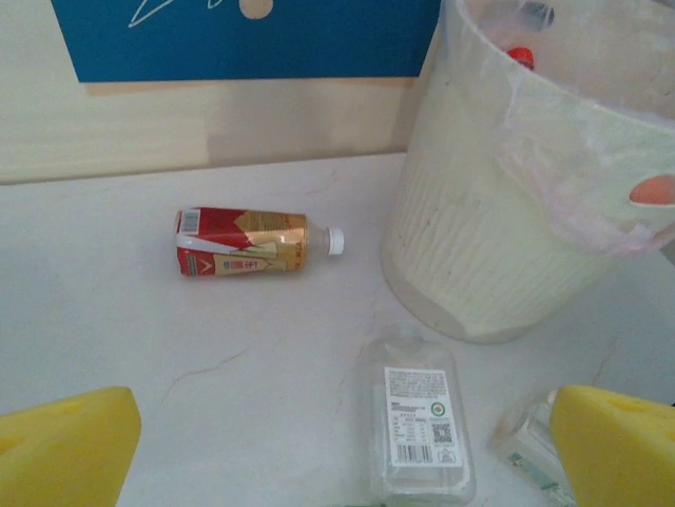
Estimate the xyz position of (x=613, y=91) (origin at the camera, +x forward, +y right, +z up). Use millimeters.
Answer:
(429, 288, 169)

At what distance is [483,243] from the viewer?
0.351 meters

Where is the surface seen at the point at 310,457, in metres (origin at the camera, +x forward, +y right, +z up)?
(0.370, -0.025, -0.184)

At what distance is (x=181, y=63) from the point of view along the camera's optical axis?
0.459 meters

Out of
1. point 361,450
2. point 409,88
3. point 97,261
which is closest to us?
point 361,450

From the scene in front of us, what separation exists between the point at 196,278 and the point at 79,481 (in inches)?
16.00

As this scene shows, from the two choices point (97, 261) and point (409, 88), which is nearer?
point (97, 261)

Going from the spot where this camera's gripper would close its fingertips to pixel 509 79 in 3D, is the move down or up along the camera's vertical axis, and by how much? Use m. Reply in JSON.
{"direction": "up", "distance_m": 0.141}

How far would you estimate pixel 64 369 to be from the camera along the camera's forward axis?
0.380m

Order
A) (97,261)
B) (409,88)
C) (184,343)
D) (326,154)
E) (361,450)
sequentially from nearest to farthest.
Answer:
1. (361,450)
2. (184,343)
3. (97,261)
4. (409,88)
5. (326,154)

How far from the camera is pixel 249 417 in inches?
15.05

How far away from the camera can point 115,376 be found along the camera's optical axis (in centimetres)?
38.4

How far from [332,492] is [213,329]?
7.62 inches

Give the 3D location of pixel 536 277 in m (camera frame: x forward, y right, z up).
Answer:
(0.356, 0.171, -0.021)

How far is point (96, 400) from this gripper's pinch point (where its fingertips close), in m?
0.051

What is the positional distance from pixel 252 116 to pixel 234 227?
0.186 meters

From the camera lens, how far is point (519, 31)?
42.1 cm

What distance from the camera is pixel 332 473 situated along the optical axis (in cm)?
36.4

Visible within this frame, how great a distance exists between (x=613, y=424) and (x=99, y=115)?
21.63 inches

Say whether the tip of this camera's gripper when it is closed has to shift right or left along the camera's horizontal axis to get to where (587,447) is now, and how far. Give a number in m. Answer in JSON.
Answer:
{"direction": "right", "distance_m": 0.049}

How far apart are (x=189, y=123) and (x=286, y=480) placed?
0.420 metres

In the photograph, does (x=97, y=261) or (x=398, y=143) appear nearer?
(x=97, y=261)

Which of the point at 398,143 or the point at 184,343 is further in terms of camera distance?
the point at 398,143

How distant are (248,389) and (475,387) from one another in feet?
0.772

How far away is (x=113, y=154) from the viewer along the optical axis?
520 millimetres

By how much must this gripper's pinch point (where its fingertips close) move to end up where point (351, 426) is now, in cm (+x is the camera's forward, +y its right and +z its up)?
(29.9, 1.1, -13.0)

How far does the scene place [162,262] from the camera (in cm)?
46.9
